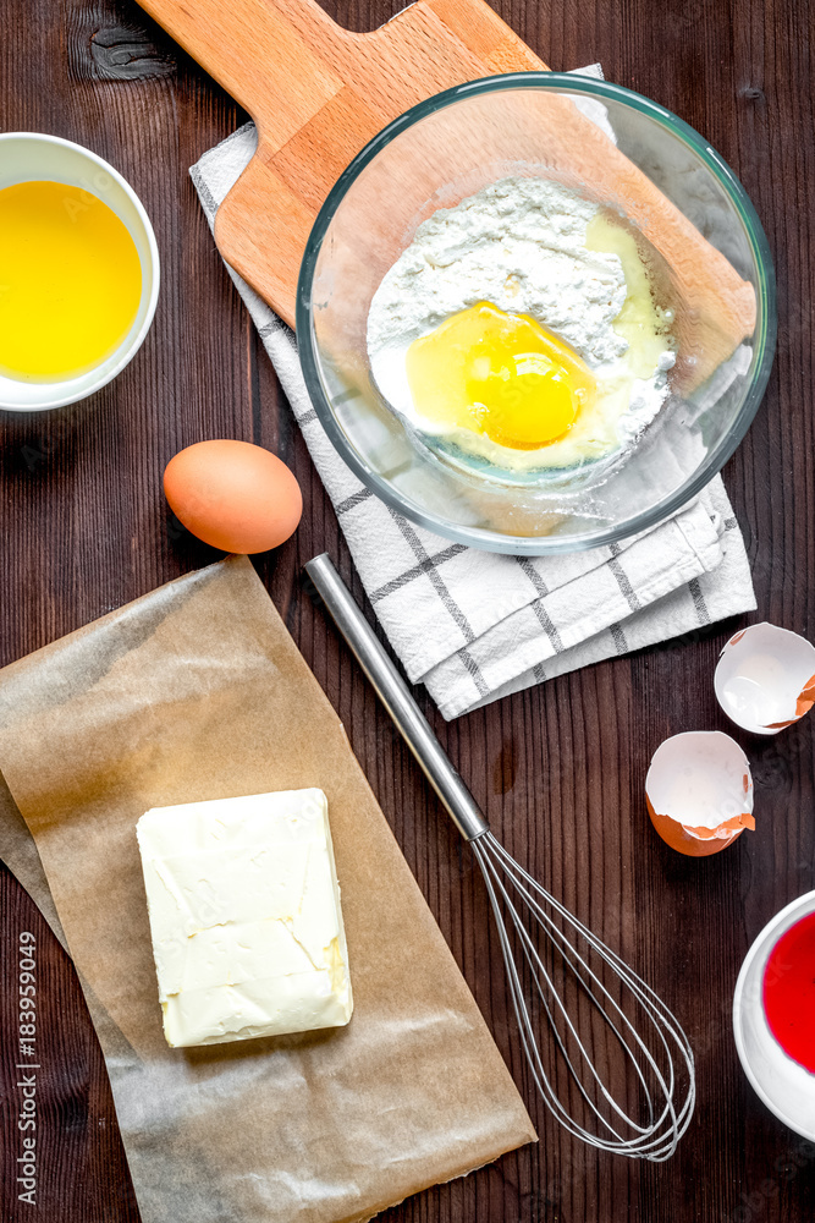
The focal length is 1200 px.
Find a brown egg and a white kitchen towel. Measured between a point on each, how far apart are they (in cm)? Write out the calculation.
Brown egg: at (233, 495), depth ~ 46.6 cm
White kitchen towel: at (493, 591), depth ~ 49.4 cm
Gap across the image ~ 10.9 cm
Depth gap = 49.4 - 46.6 = 2.8 cm
Distance = sqrt(gap across the image**2 + depth gap**2) = sqrt(10.9**2 + 2.8**2) = 11.3 cm
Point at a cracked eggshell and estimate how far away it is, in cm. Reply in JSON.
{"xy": [699, 791], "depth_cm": 50.1}
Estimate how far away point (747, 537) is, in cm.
50.7
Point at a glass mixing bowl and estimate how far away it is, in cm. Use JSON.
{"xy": [590, 168], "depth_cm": 48.0}
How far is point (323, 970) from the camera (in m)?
0.477
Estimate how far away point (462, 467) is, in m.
0.487
